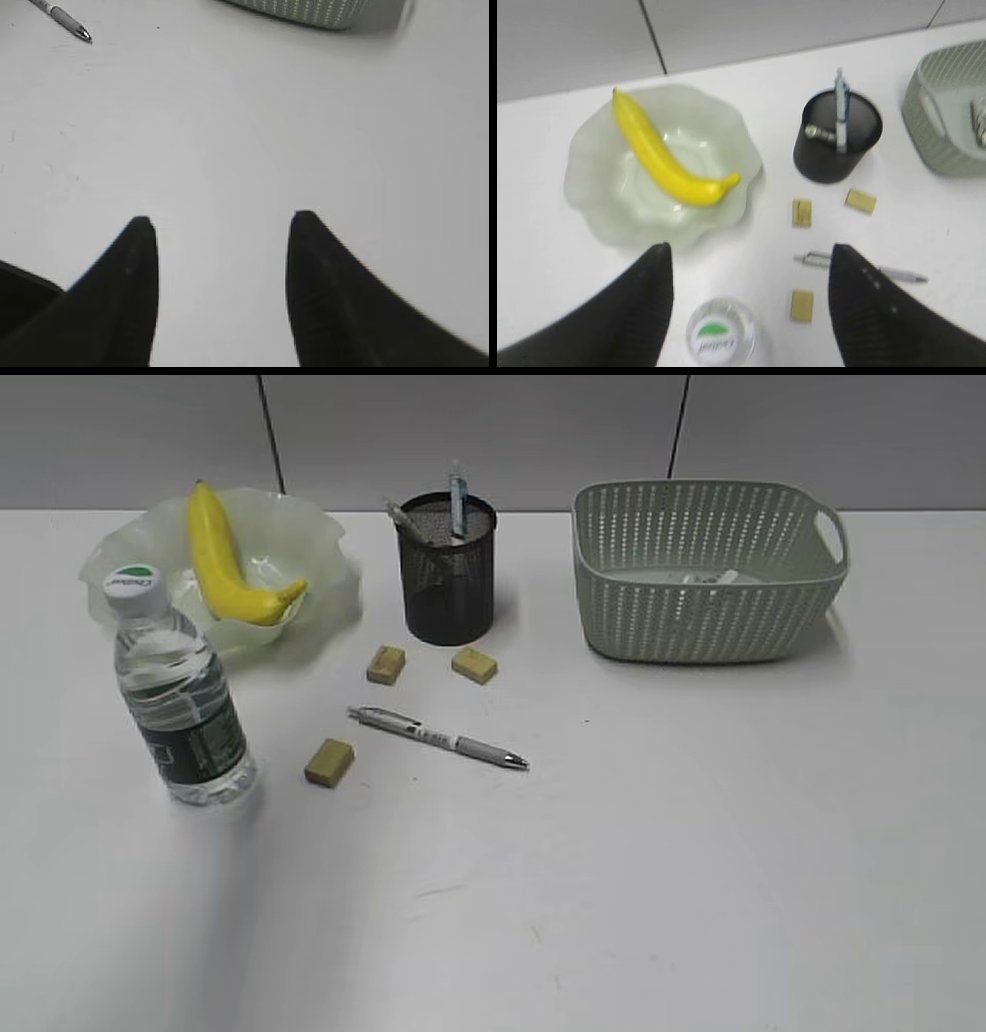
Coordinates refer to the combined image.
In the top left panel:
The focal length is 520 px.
Query: How far away does the pen seen at (45, 2) sit from the point where this was shot?
A: 50 cm
B: 31 cm
C: 82 cm
D: 19 cm
Result: A: 50 cm
Query: How far away does point (295, 94) sit from the point where this was shot?
A: 46 cm
B: 25 cm
Result: A: 46 cm
Query: Give the 3D distance separating the pen seen at (45, 2) and point (472, 194).
A: 43 cm
B: 28 cm
C: 65 cm
Result: A: 43 cm
Query: For point (115, 90) and point (204, 349), how much farther from the camera is the first?
A: 22 cm
B: 12 cm
Result: B: 12 cm
